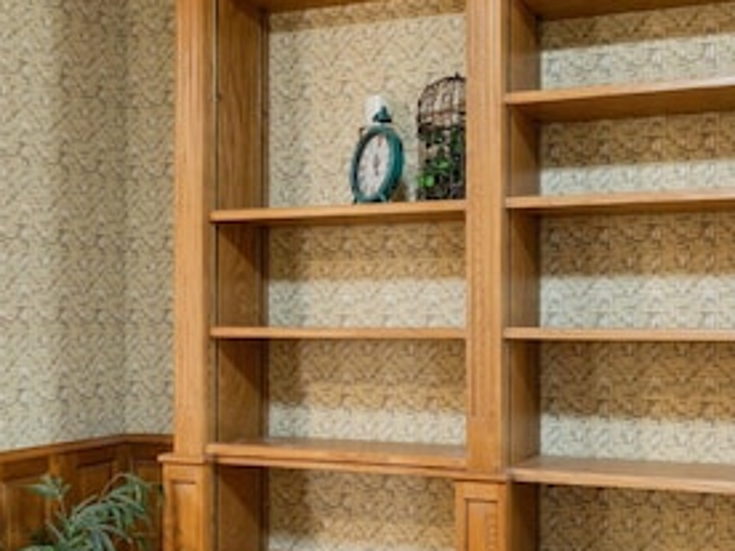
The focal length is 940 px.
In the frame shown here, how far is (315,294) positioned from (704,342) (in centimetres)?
127

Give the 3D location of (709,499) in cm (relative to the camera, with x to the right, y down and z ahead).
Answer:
(94, 62, 244)

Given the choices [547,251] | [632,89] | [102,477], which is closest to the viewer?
[632,89]

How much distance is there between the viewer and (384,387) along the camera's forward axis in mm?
2965

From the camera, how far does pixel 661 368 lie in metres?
2.53

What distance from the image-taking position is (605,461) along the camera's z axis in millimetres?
2516

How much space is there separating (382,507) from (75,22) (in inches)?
73.7

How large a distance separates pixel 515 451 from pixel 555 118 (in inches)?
37.5

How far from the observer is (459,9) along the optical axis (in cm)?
291

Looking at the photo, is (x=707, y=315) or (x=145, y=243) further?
(x=145, y=243)

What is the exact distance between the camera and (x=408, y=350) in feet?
9.62

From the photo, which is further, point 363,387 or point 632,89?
point 363,387

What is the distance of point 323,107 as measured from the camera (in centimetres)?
312

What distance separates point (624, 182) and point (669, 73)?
1.07ft

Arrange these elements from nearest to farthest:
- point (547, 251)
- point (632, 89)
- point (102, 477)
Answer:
point (632, 89), point (547, 251), point (102, 477)

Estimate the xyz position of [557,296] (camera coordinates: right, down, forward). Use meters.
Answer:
(0.56, 0.06, 2.68)

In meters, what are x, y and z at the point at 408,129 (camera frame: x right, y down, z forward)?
(0.14, -0.45, 2.97)

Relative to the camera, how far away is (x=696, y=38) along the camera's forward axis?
2.52 m

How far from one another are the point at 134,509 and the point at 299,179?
44.7 inches

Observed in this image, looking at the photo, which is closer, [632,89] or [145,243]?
[632,89]

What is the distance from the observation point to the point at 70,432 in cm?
322

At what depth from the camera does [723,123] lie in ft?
8.13

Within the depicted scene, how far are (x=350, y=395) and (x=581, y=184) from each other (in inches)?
39.3
